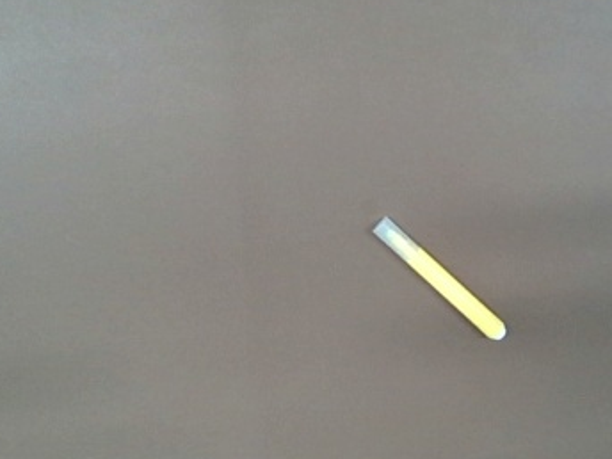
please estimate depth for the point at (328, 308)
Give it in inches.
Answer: 21.1 inches
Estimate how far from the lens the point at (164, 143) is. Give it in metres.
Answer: 0.515 metres
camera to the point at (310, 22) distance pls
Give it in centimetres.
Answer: 49.7 centimetres
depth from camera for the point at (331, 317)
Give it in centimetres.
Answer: 53.8 centimetres
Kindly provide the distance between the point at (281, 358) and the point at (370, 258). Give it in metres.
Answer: 0.106 metres
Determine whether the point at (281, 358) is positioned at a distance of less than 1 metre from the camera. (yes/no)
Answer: yes
